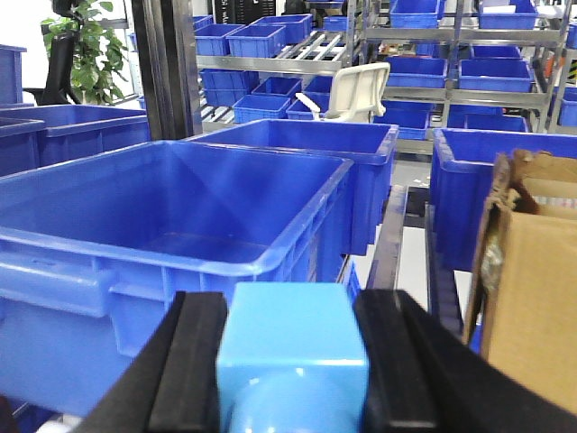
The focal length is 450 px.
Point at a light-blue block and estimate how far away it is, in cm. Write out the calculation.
Position in the image: (293, 361)
Opposite edges: (217, 357), (367, 357)
Apparent span = 367 - 217 = 150 px
Actual span ≈ 3.0 cm
Depth = focal length * actual span / apparent span = 450 * 3.0 / 150 = 9.0 cm
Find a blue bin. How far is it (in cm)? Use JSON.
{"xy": [111, 232], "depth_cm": 61.2}
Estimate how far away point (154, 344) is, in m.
0.096
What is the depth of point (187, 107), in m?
0.958
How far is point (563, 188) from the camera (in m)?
0.479
